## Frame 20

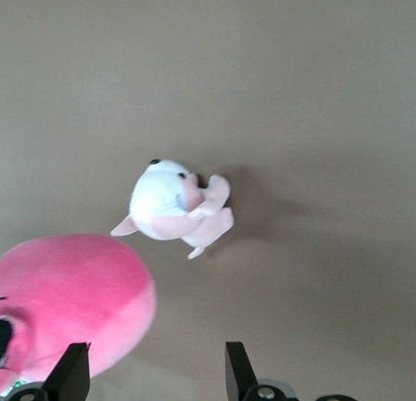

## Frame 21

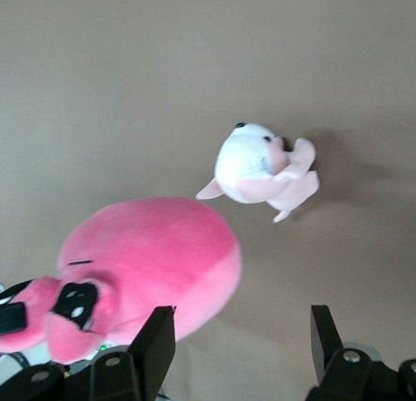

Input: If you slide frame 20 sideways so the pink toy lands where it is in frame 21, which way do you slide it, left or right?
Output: right
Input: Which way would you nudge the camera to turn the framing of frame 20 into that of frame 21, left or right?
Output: left
